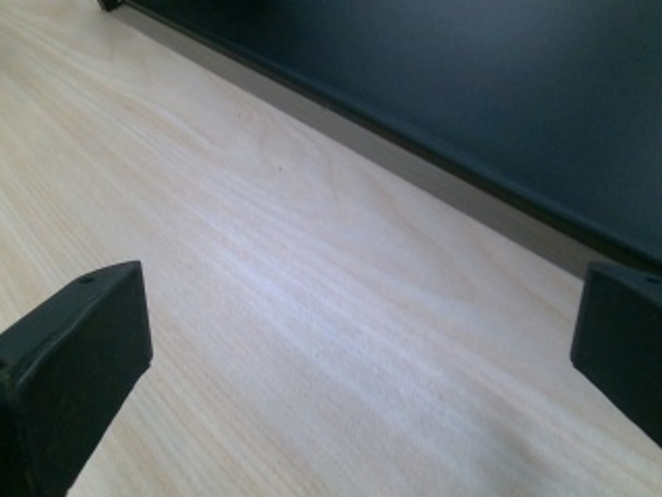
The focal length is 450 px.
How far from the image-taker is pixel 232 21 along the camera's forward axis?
226mm

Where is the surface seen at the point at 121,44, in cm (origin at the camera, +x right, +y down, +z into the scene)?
(-11.3, -11.0, 23.8)

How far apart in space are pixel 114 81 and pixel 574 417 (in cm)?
23.4

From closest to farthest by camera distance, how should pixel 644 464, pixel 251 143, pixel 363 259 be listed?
pixel 644 464 → pixel 363 259 → pixel 251 143

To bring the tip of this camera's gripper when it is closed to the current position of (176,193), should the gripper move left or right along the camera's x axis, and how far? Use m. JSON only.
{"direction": "left", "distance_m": 0.065}

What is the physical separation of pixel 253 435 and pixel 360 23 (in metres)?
0.187

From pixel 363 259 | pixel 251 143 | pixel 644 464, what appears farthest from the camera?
pixel 251 143

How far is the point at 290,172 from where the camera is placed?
17.1cm

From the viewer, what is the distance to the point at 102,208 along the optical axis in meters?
0.169

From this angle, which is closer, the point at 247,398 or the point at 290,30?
the point at 247,398

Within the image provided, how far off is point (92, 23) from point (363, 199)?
0.686 feet

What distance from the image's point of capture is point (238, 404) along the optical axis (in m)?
0.123

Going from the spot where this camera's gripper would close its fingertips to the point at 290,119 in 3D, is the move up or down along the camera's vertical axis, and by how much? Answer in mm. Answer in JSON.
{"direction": "up", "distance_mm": 61}

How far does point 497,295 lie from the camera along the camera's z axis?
136 mm

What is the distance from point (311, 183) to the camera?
0.167 metres

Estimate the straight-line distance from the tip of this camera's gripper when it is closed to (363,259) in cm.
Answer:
3.4

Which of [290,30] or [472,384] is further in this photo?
[290,30]

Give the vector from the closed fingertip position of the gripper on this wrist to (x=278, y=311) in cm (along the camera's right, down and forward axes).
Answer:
(-2.2, 1.3, 2.6)

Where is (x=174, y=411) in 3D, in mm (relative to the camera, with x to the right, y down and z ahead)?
(-43, 45, 123)

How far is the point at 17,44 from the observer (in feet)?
0.820

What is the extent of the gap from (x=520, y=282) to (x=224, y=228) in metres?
0.099

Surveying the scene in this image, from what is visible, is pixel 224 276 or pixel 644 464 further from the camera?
pixel 224 276

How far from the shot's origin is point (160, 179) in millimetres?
175

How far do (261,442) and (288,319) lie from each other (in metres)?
0.035

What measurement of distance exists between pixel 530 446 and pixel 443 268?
0.178 ft

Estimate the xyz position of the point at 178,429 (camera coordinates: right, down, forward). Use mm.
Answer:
(-41, 49, 121)

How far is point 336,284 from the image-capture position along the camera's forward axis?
0.466 feet
